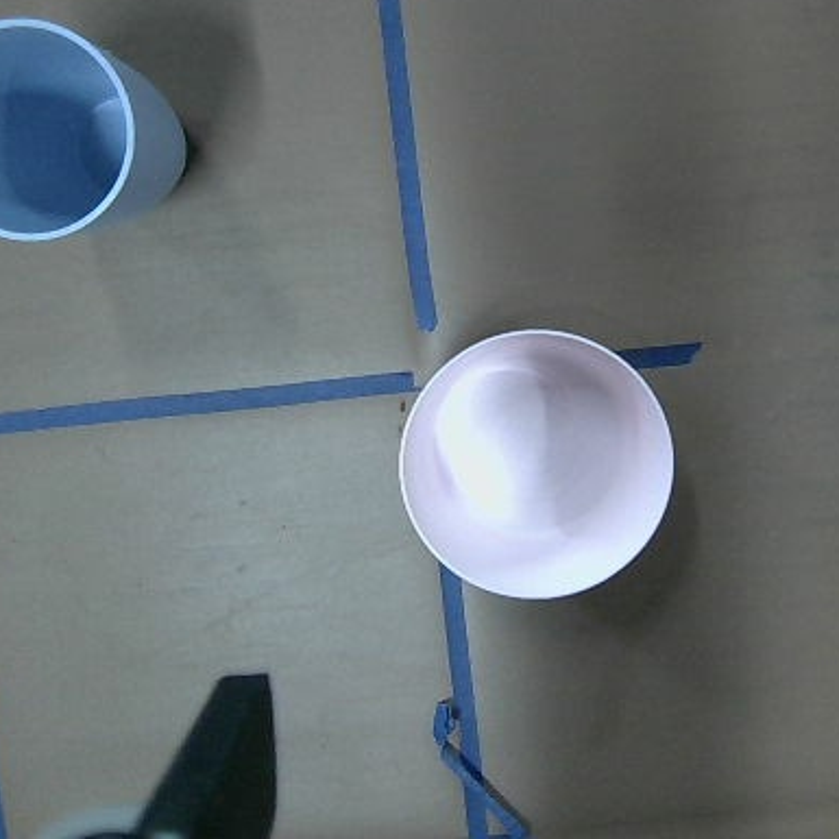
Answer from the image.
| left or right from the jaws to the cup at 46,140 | left |
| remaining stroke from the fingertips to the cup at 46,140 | 0.29m |
